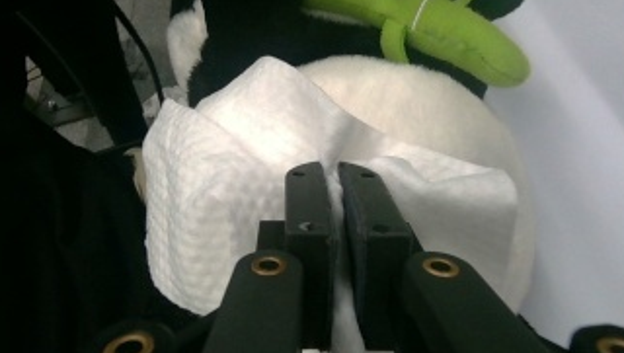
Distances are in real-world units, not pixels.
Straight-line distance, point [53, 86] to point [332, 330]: 155 cm.
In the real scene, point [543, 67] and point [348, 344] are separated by 25 cm, point to point.
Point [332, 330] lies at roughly 8 cm from the camera.
